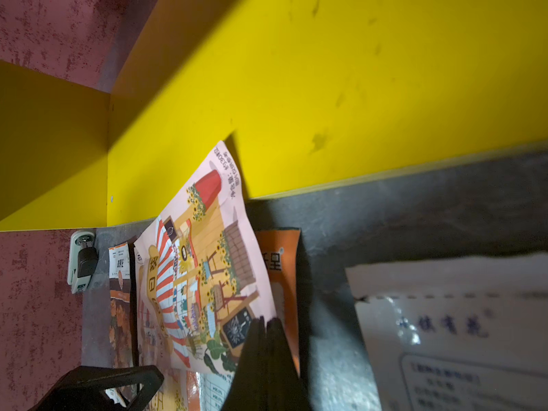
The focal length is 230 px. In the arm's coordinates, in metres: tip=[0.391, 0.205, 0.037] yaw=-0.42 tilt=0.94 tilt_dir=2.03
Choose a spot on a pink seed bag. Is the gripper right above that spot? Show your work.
Pink seed bag: at (196, 284)
Going straight down, the gripper lands at: (293, 319)
Offset right in the image ≈ -0.074 m
Offset up in the image ≈ 0.003 m
Image right, in the arm's axes = (cos(yaw), sin(yaw)) = (cos(-0.42), sin(-0.42)) = (0.913, -0.408)
Image up, in the arm's axes = (-sin(yaw), cos(yaw)) = (0.408, 0.913)
Move = offset right × image right + offset up × image up = -0.074 × (0.913, -0.408) + 0.003 × (0.408, 0.913) = (-0.066, 0.033) m
New position = tip + move = (0.391, 0.205) + (-0.066, 0.033) = (0.325, 0.238) m
Distance to move = √((-0.066)² + 0.033²) = 0.074 m
Lined up (within 0.02 m)? 0.074 ≥ 0.02, so no
